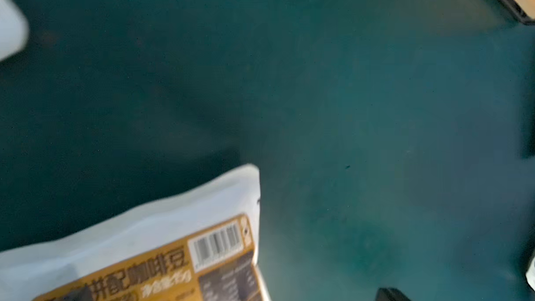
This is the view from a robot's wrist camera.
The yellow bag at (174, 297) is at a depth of 10.7 centimeters.
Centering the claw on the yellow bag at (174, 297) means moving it 2.2 centimeters to the left and 1.3 centimeters down.
